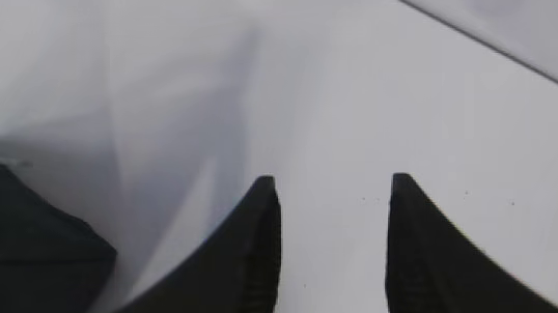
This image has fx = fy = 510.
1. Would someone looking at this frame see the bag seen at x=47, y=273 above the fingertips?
No.
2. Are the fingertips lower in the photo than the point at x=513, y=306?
No.
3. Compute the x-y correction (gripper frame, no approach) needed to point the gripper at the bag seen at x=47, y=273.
12.9 cm left; 9.6 cm down.
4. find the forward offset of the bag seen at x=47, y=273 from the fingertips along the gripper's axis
8.7 cm.
